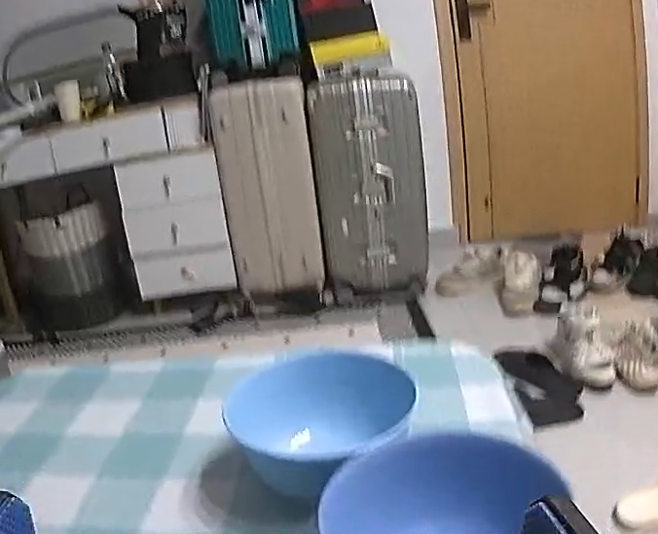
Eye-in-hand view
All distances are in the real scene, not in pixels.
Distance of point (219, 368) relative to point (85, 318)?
146.3 centimetres
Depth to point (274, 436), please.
53.8 centimetres
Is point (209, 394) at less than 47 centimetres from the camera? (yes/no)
No
